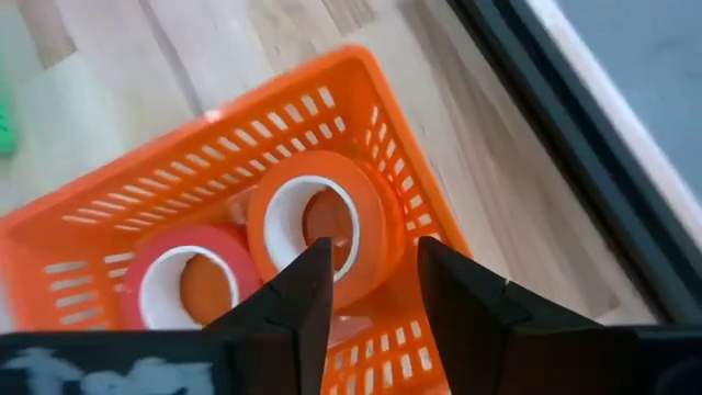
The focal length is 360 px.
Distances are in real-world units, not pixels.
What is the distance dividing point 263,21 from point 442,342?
173mm

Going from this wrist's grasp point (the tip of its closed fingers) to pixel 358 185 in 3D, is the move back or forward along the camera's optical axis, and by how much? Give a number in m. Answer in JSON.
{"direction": "forward", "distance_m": 0.019}

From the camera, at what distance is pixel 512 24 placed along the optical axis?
151 millimetres

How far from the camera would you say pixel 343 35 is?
178 millimetres

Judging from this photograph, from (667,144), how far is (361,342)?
0.157m

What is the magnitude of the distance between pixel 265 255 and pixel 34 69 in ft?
0.597

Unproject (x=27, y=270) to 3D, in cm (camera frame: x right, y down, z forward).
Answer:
(-12.0, 2.8, 13.3)

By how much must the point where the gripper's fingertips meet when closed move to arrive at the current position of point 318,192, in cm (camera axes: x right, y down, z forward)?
(-2.4, -2.1, 4.7)

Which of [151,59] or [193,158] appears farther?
[151,59]

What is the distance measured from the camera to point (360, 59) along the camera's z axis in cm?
11.5

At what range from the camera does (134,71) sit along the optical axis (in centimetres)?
19.1

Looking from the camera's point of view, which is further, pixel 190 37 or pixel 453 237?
pixel 190 37

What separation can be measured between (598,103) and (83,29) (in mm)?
262

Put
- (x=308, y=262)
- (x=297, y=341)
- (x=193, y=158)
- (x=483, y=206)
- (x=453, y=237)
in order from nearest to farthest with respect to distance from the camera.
(x=297, y=341), (x=308, y=262), (x=453, y=237), (x=193, y=158), (x=483, y=206)

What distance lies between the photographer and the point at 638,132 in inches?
5.78

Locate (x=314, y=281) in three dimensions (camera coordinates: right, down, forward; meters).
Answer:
(-0.007, 0.018, 0.076)

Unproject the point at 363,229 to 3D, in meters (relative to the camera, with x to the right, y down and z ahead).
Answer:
(0.005, 0.012, 0.127)

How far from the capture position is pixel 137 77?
0.191 m

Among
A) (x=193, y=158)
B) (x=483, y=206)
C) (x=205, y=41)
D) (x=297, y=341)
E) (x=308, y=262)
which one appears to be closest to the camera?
(x=297, y=341)

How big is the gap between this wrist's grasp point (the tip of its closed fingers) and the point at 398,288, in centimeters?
5.7

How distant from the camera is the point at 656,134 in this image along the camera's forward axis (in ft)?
0.500

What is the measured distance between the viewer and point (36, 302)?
0.435ft

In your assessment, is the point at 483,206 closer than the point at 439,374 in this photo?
No

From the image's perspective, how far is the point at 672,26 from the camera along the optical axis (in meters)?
0.157

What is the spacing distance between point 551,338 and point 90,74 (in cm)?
24.1

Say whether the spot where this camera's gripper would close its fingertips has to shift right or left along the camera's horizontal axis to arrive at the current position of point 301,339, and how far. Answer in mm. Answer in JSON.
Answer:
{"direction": "left", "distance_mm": 19}

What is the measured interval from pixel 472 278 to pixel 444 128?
103 millimetres
